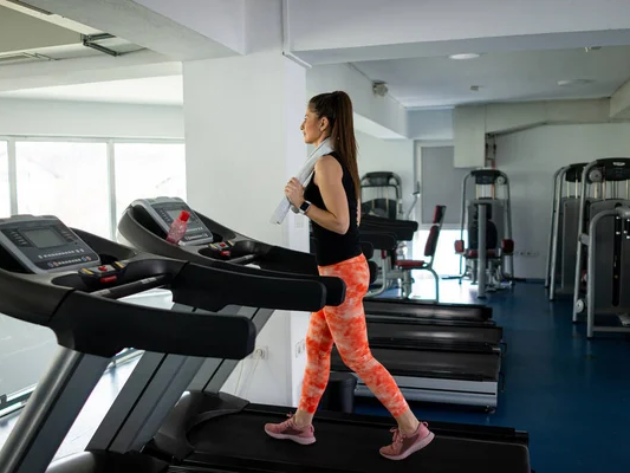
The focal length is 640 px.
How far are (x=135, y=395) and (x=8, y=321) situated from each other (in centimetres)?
260

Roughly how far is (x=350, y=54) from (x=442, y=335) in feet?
7.89

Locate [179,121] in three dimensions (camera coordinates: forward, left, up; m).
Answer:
(7.55, 1.61, 1.37)

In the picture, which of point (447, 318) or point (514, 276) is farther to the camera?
point (514, 276)

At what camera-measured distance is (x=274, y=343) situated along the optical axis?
367 centimetres

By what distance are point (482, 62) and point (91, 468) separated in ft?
16.8

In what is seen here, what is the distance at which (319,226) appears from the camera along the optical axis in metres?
2.62

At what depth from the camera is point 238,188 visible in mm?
3655

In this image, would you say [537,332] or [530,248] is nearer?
[537,332]

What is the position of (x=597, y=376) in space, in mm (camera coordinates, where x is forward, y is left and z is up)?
(4528, -1987, -985)

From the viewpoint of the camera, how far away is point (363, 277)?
268cm

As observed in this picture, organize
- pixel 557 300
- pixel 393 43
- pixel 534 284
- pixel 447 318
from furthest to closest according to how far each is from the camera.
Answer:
pixel 534 284, pixel 557 300, pixel 447 318, pixel 393 43

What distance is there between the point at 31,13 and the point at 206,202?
133 centimetres

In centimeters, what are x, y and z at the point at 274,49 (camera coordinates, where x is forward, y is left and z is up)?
(353, 22, 104)

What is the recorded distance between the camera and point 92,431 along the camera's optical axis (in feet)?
12.0

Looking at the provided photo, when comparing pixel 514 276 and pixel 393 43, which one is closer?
pixel 393 43

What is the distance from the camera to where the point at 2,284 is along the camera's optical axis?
163 cm

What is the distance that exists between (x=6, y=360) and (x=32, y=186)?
10.6 feet

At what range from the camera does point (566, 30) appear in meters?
3.15

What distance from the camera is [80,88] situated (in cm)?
593

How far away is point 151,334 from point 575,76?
256 inches

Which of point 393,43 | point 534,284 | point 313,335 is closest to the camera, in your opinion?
point 313,335

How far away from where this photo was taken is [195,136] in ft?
12.2
